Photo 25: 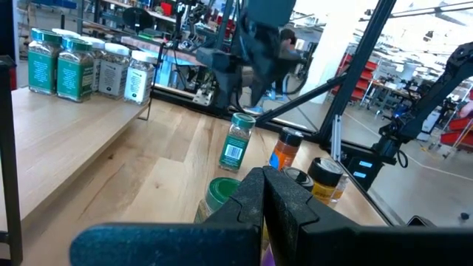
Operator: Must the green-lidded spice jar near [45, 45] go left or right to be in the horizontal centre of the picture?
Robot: Right.
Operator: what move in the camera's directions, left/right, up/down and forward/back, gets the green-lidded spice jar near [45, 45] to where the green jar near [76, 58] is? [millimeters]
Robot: 47 mm right, 20 mm down, 8 mm forward.
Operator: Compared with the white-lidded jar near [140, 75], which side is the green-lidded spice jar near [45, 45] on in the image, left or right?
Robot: Left.
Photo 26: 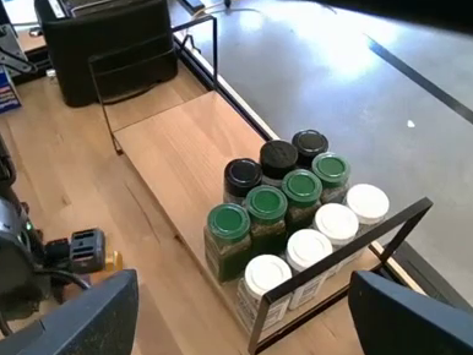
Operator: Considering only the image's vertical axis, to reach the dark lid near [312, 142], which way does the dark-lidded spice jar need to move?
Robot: Up.
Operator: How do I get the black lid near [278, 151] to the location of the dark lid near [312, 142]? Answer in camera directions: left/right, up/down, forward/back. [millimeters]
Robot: 42 mm right, 13 mm up, 13 mm forward.
